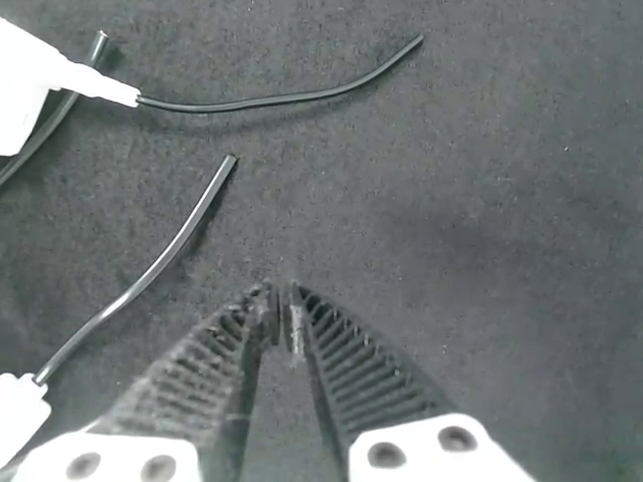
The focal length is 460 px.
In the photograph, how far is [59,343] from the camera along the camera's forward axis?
202 millimetres

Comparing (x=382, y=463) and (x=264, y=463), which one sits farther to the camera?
(x=264, y=463)

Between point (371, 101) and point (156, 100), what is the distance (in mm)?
92

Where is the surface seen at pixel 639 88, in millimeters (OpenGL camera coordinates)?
(146, 66, -206)

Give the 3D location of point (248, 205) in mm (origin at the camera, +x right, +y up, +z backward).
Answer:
(-30, 13, -201)

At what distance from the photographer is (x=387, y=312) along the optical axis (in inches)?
8.22

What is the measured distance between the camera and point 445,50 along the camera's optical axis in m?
0.200

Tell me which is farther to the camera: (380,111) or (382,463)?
(380,111)

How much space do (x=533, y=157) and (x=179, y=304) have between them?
6.77 inches

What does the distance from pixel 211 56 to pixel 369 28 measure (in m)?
0.069

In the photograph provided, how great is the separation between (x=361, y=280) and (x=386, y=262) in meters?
0.014

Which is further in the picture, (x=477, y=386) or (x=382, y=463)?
(x=477, y=386)

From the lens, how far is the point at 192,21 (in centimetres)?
19.3

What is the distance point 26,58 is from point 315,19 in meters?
0.113

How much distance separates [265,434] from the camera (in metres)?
0.211

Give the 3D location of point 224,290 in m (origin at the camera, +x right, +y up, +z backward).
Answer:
(-0.041, -0.025, -0.203)

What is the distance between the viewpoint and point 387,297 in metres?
0.208

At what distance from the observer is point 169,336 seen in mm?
204

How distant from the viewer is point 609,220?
0.211m

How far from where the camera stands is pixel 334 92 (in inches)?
7.77
